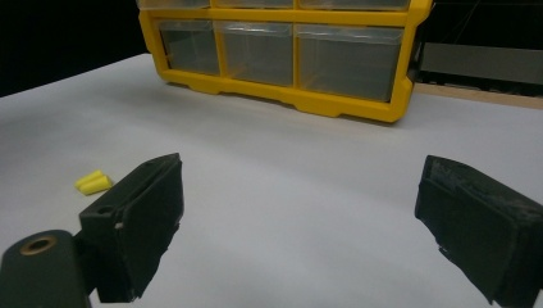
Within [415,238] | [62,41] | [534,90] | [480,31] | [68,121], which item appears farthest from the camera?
[480,31]

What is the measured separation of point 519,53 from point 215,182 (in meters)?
1.765

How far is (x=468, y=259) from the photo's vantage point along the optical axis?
0.248ft

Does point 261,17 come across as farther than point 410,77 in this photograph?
Yes

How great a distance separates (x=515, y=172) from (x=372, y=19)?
0.193 metres

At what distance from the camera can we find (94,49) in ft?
2.878

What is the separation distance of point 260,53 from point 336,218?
0.246 metres

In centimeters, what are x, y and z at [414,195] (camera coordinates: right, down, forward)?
(11.9, 3.5, 23.1)

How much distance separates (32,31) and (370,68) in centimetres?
92.1

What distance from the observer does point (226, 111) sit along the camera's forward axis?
385 millimetres

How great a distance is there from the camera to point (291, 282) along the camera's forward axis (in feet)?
0.573

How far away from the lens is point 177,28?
0.402m

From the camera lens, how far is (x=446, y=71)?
1.519 meters

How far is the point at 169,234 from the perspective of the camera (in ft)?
0.278

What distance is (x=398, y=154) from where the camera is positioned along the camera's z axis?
0.279 metres

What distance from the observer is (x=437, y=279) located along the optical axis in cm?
17.1

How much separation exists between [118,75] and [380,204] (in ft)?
1.777

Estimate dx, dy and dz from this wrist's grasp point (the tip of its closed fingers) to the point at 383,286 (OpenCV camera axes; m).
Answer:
(0.060, 0.075, 0.057)

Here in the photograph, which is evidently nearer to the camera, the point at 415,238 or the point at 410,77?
the point at 415,238

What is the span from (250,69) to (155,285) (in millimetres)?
296

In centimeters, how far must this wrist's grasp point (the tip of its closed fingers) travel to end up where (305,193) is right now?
13.3

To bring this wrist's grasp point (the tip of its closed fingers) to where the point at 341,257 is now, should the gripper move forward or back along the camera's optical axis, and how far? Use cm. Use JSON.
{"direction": "forward", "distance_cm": 7.5}

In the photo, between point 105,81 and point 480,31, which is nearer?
point 105,81

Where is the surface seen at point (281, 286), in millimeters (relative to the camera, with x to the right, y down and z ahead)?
(6, 83, 173)

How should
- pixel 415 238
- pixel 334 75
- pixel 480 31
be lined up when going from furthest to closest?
1. pixel 480 31
2. pixel 334 75
3. pixel 415 238

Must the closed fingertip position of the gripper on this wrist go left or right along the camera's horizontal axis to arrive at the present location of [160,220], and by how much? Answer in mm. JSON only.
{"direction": "left", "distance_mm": 40}

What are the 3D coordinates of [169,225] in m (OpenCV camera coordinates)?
(-0.031, 0.022, 0.084)
